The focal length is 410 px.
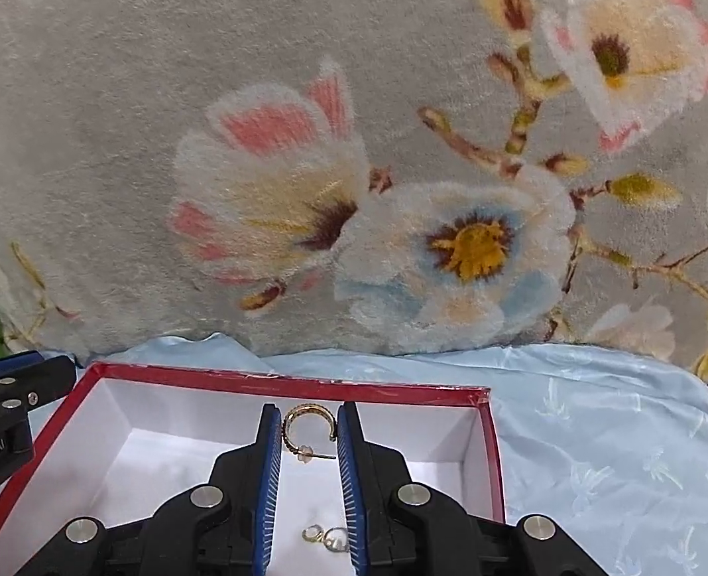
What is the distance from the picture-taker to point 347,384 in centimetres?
27.6

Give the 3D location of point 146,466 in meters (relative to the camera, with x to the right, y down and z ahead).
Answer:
(-0.185, 0.161, 0.312)

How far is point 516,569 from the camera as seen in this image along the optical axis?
6.1 cm

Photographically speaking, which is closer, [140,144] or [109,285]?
[140,144]

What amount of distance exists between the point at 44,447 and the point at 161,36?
12.61 inches

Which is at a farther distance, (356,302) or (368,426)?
(356,302)

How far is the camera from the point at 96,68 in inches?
9.34

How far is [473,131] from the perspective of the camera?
0.270 m

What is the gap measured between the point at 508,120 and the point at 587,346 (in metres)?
0.262

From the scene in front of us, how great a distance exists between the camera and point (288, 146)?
0.932ft

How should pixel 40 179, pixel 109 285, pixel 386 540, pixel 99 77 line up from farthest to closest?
pixel 109 285 > pixel 40 179 > pixel 99 77 > pixel 386 540

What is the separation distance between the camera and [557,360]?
1.256ft

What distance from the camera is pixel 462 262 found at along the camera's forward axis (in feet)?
1.117

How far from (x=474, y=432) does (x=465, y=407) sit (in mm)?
23

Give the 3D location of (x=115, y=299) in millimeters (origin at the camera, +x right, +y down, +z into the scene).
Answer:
(-259, 9, 397)

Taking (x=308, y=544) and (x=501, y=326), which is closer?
(x=308, y=544)

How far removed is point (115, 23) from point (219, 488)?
0.309m

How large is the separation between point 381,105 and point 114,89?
0.663 ft

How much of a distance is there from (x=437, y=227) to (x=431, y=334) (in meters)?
0.120

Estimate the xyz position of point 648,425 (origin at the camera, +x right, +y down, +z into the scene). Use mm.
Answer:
(288, 123, 304)

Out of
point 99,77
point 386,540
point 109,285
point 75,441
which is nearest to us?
point 386,540

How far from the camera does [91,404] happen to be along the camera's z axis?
295 mm

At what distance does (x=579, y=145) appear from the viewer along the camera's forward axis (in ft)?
0.866
